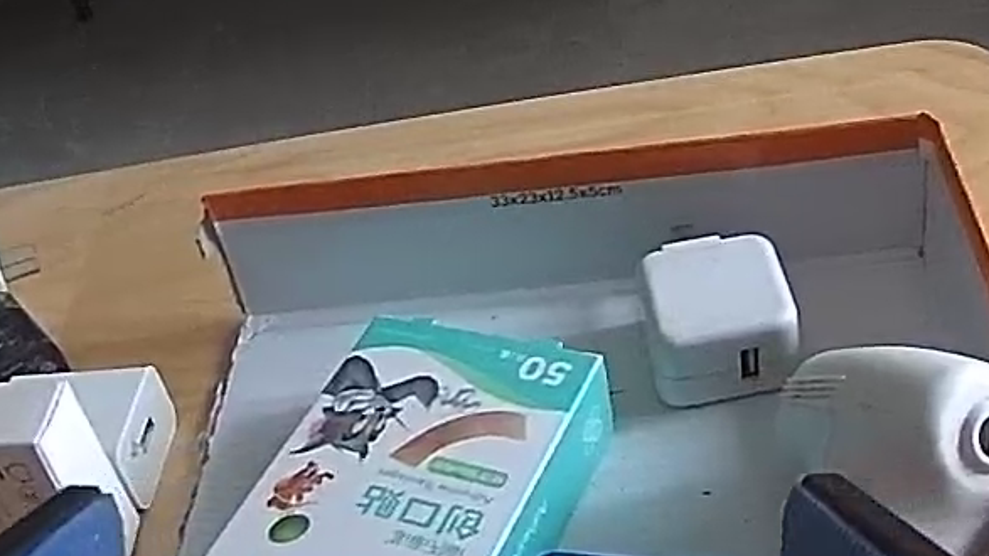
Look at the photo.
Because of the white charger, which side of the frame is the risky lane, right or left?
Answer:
right
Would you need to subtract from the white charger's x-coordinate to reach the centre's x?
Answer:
yes
